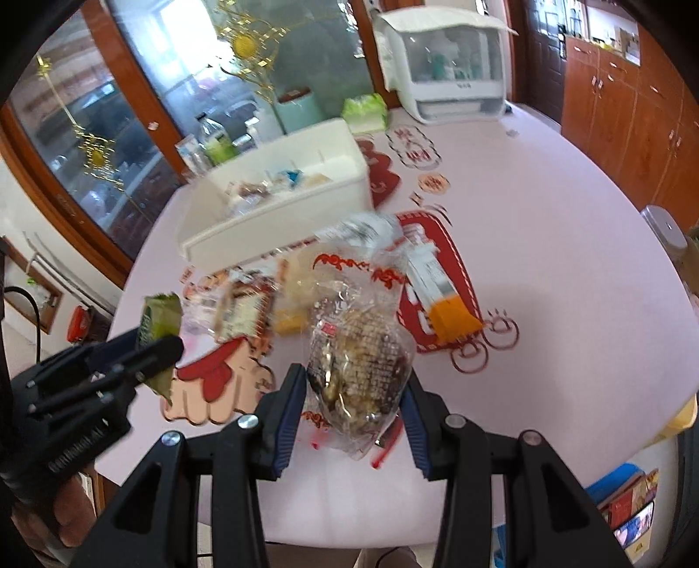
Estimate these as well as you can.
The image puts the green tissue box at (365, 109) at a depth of 50.0cm.
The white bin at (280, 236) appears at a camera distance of 36.9cm.
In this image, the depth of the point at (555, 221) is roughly 29.8cm.
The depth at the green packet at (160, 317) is 13.2cm.
